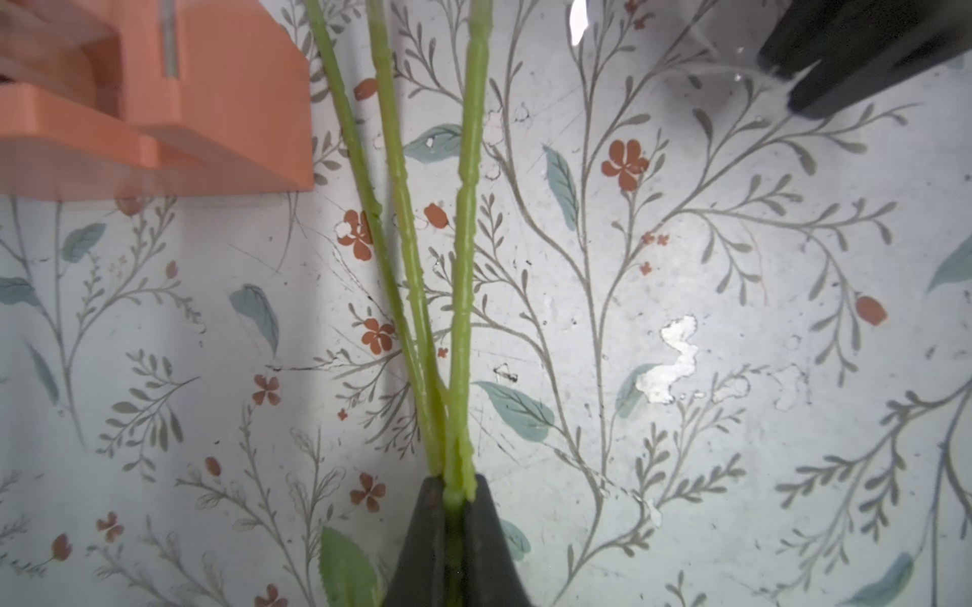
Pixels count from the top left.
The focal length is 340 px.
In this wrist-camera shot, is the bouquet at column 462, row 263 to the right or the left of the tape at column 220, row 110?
Right.

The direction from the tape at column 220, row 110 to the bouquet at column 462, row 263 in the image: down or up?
Down.

